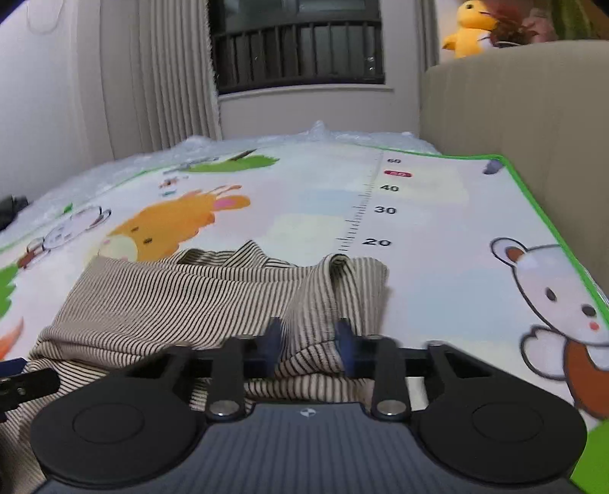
### Give me the direct distance from the surface at (498, 255) to the beige padded headboard seen at (513, 113).
36 centimetres

### Find which of the beige padded headboard seen at (513, 113) and the surface at (498, 255) lies farther from the camera.
the beige padded headboard seen at (513, 113)

### Judging by depth only, is the surface at (484, 448) nearer to the viewer than the surface at (540, 238)? (Y/N)
Y

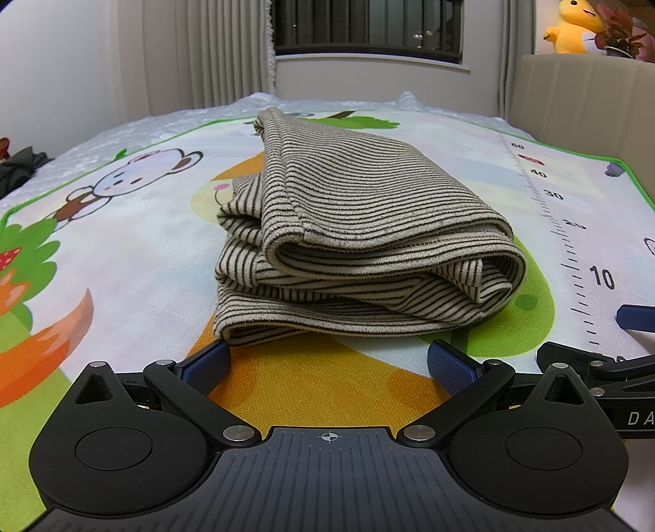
### Give me the direct distance from the surface at (373, 314) to the cartoon play mat seen at (123, 253).
21 centimetres

### Find which of the surface at (289, 166) and the cartoon play mat seen at (123, 253) lies farther from the camera.
the cartoon play mat seen at (123, 253)

### Judging by depth only, is the surface at (412, 69) nearer to the viewer than the surface at (193, 174)? (Y/N)
N

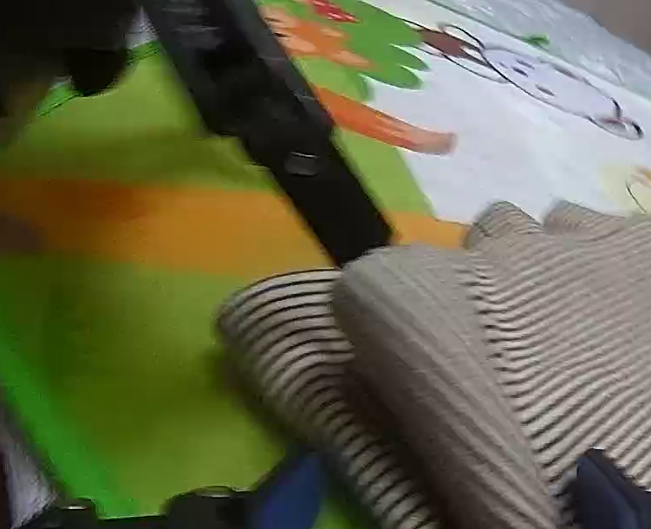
### Give me the direct distance from the surface at (519, 178) to the surface at (51, 149).
28 centimetres

### Find which of the surface at (559, 10) and the surface at (470, 442) lies farther from the camera.
the surface at (559, 10)

### Judging by depth only, is the surface at (302, 127) nearer to the viewer than the surface at (524, 263)? (Y/N)
Y

